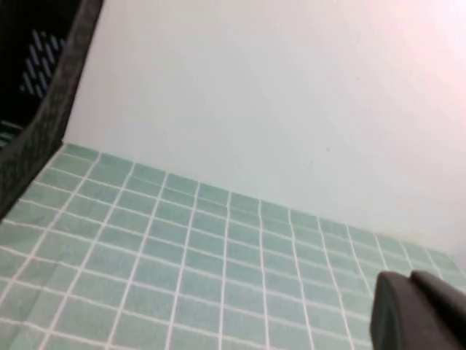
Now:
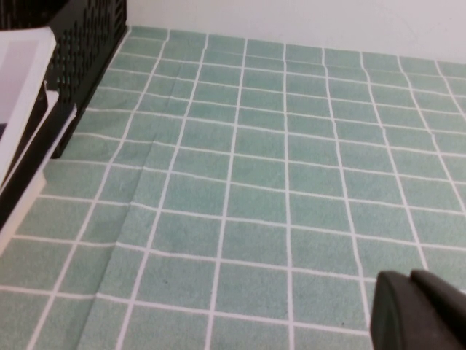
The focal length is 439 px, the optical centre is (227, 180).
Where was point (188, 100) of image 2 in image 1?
[102, 224]
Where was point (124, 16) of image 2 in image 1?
[62, 134]
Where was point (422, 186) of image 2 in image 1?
[285, 334]
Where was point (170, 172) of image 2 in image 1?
[67, 295]
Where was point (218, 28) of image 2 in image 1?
[144, 158]
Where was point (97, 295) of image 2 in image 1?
out of view
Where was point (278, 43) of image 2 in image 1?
[194, 180]
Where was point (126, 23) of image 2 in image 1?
[62, 140]
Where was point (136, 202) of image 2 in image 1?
[29, 322]
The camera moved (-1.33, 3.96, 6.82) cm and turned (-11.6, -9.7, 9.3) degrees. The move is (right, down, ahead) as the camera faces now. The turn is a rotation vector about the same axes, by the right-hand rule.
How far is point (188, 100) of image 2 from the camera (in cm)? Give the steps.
Match in image 1: (102, 224)
Lens distortion: small
Without the rotation = (102, 224) rotated by (11.6, 9.7, -9.3) degrees = (181, 148)
Shift in y = 148 - 100 = 48 px
Pixels from centre = 148 - 180 = -32 px
Depth = (focal length * move down - pixels from centre * move ahead) / shift = (439 * 3.96 - (-32) * 6.82) / 48 = (1738.44 - (-218.24)) / 48 = 1956.68 / 48 = 40.8 cm
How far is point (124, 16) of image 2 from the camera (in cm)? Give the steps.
Match in image 1: (62, 134)
Lens distortion: small
Without the rotation = (62, 134) rotated by (11.6, 9.7, -9.3) degrees = (126, 67)
Shift in y = 67 - 16 = 51 px
Pixels from centre = 67 - 180 = -113 px
Depth = (focal length * move down - pixels from centre * move ahead) / shift = (439 * 3.96 - (-113) * 6.82) / 51 = (1738.44 - (-770.66)) / 51 = 2509.1 / 51 = 49.2 cm
